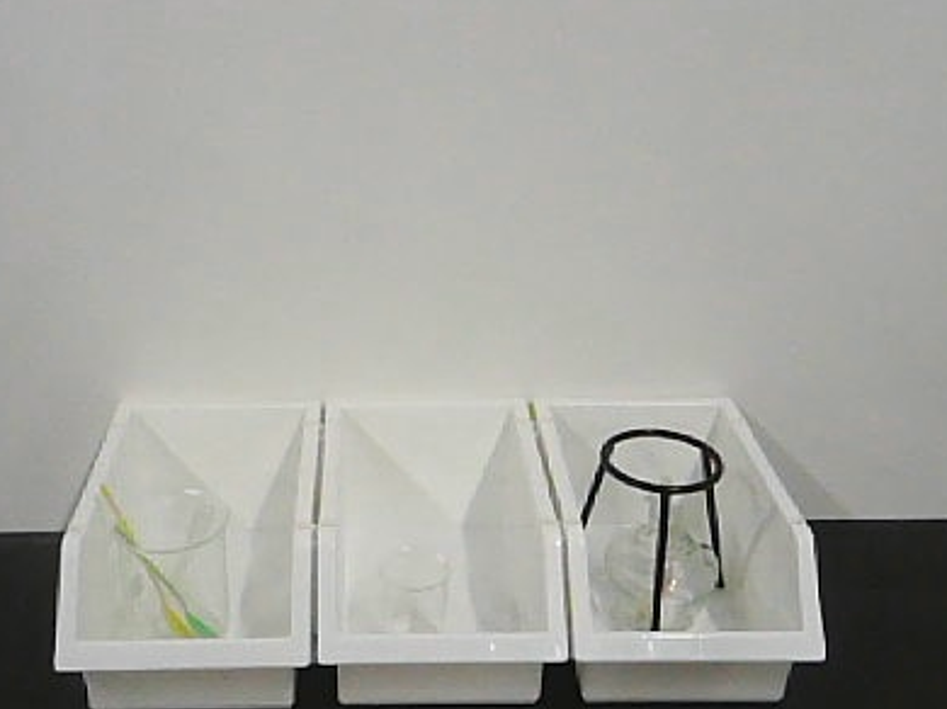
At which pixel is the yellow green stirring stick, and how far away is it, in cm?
(183, 622), 83.0 cm
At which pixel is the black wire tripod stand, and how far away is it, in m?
(605, 467), 0.920 m
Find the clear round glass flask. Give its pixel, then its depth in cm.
(688, 566), 85.2 cm
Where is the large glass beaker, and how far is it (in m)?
(163, 545), 0.927 m
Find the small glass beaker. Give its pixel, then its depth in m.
(414, 581), 0.880 m
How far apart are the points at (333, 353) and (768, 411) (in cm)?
34.1
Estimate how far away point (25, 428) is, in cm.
91.6
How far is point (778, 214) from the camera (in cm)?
86.5
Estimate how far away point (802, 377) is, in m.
0.920
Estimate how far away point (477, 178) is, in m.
0.848
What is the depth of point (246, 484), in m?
0.926
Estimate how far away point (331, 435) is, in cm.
88.1
